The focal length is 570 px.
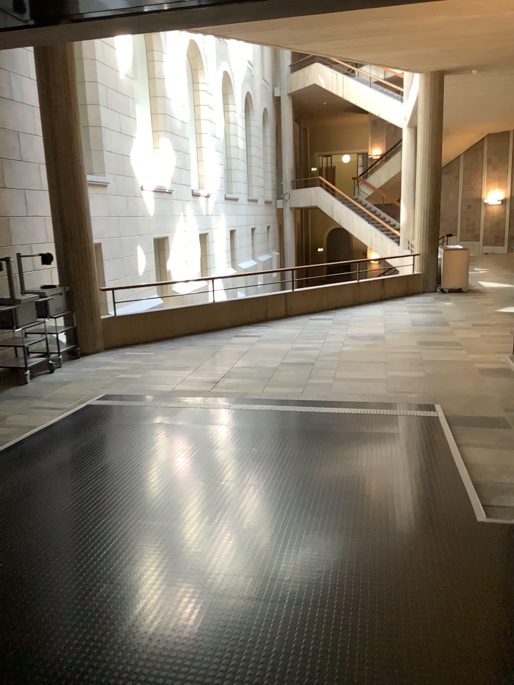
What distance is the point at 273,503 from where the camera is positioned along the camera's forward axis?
3484mm

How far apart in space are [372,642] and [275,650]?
38cm

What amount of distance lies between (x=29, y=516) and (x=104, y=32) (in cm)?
288

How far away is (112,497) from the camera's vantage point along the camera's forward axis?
11.6 feet

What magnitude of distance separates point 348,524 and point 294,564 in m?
0.51

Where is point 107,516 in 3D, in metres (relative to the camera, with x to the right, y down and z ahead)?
(-0.87, 1.06, 3.31)

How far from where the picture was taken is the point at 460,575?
2658 mm

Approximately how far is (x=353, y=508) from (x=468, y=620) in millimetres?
1079

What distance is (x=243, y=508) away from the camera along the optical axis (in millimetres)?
3418

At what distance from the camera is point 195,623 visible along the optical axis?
236 cm

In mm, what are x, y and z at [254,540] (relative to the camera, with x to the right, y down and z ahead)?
(-8, 1098, 3037)

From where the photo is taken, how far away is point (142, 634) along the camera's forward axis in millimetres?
2303

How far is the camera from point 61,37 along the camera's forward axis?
327 cm

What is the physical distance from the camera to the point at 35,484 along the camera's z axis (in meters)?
3.74

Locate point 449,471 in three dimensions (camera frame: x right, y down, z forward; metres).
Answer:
(1.34, 0.94, 3.92)

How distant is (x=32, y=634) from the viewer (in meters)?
2.31
